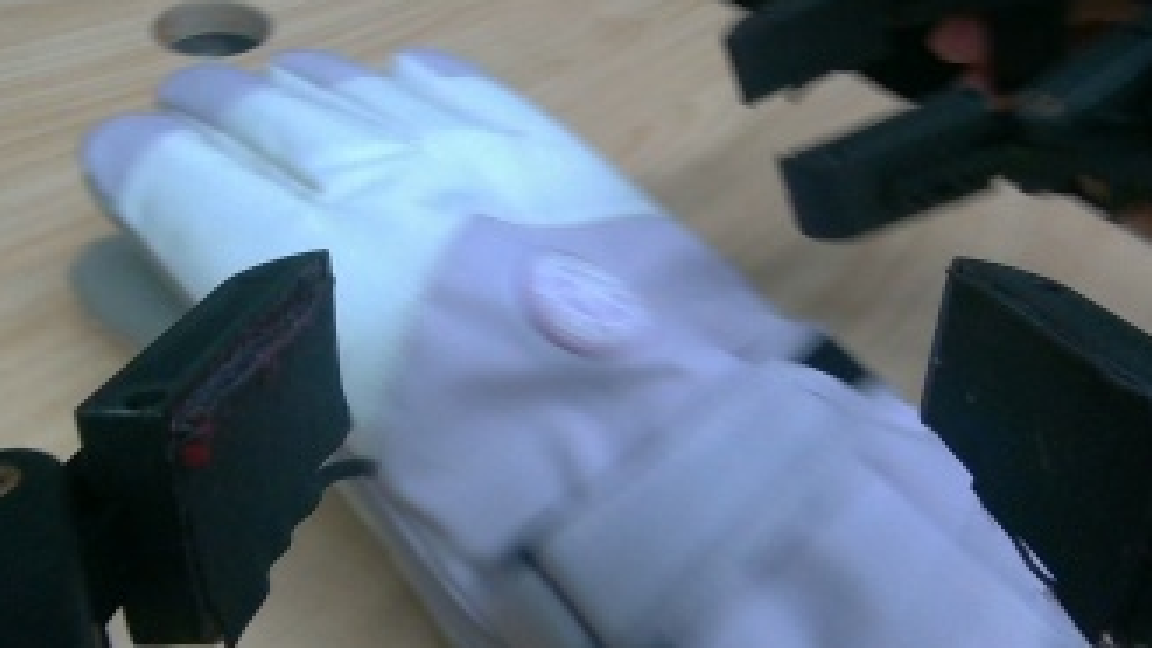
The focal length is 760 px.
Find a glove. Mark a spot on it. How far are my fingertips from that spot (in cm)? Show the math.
Where the fingertips would meet: at (628, 324), depth ≈ 11.4 cm
Glove: at (674, 516), depth ≈ 13.8 cm
Forward = object depth − fingertip depth = 13.8 − 11.4 = 2.4 cm
Right of the fingertips ≈ 1.0 cm
Down from the fingertips ≈ 3.7 cm
Straight-line distance = √(forward² + right² + down²) = √(2.4² + 1.0² + 3.7²) = 4.5 cm
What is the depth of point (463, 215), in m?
0.17
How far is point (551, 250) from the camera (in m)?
0.17
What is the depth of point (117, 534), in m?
0.06
